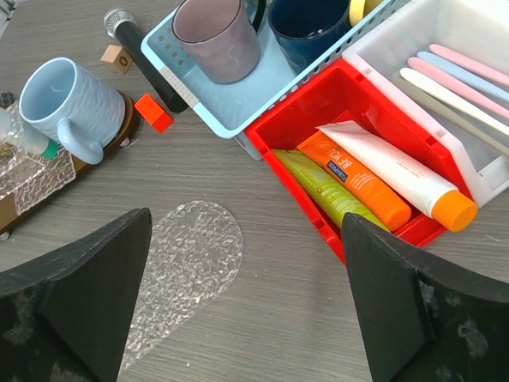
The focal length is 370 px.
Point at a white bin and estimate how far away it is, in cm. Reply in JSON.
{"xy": [434, 21], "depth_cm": 37.8}
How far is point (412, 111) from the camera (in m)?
0.312
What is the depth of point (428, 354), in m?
0.077
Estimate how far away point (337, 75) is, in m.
0.363
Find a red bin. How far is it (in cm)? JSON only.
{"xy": [288, 120], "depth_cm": 37.8}
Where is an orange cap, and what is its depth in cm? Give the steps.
Location: (455, 211)
Endpoints: (439, 199), (470, 222)
Size in the image = √((470 - 439)² + (222 - 199)²) = 39 px
True size ≈ 2.9 cm
Depth = focal length · true size / size in the image = 370 · 2.9 / 39 = 27.5 cm
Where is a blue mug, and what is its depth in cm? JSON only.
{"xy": [69, 99], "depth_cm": 42.3}
